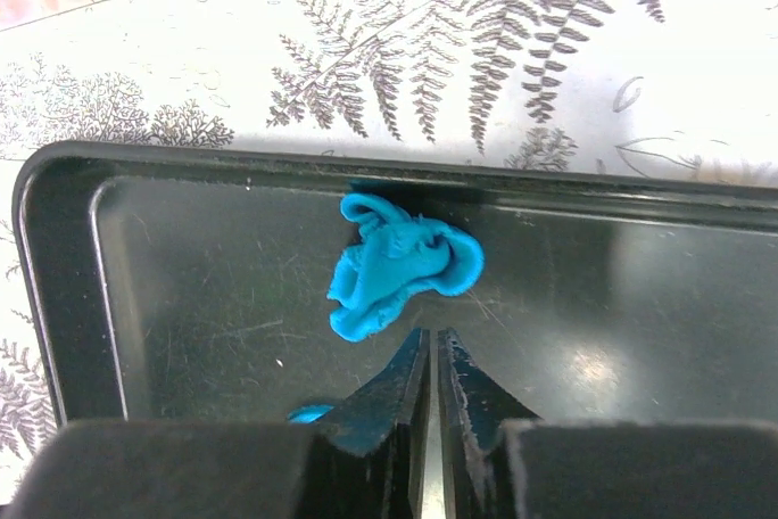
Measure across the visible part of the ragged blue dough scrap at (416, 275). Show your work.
Real span: about 5.1 cm
Opposite edges: (336, 264), (473, 284)
Apparent span = sqrt((473 - 336)^2 + (284 - 264)^2) = 138 px
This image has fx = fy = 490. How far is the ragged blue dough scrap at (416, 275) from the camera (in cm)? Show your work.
Depth = focal length * real span / apparent span = 490 * 5.1 / 138 = 18.1 cm
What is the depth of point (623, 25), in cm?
15.3
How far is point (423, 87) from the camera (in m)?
0.17
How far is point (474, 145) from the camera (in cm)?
17.4
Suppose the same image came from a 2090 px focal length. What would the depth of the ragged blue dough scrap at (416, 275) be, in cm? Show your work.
Depth = focal length * real span / apparent span = 2090 * 5.1 / 138 = 77.2 cm
